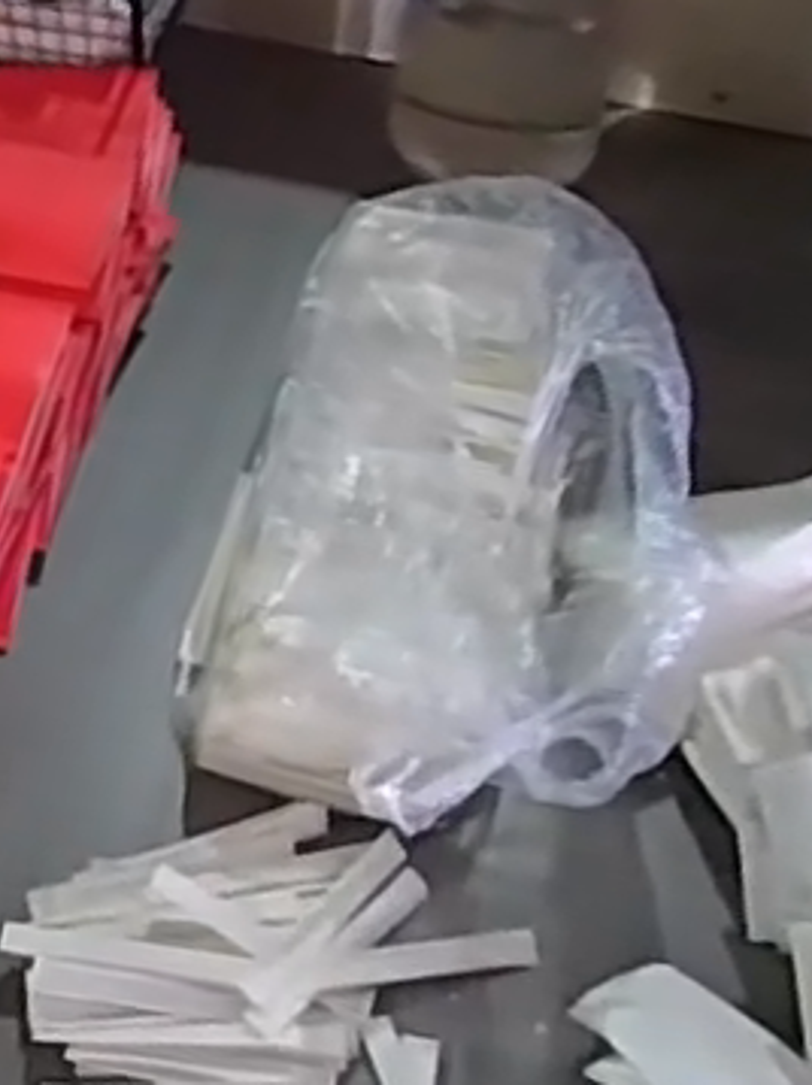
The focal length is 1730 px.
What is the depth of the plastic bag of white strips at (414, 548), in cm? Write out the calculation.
Edge pixels: (410, 186), (410, 836)
Physical size ≈ 25.2 cm
Size in the image = 836 - 186 = 650 px
Depth = focal length · physical size / size in the image = 1730 · 25.2 / 650 = 67.1 cm
